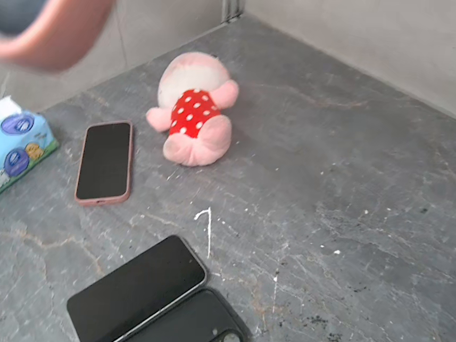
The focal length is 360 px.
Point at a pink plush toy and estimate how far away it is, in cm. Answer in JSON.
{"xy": [197, 92], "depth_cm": 49.3}
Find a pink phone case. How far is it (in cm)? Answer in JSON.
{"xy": [118, 198], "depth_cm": 46.6}
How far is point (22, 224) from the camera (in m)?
0.46
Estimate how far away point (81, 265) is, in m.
0.42
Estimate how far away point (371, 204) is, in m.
0.43
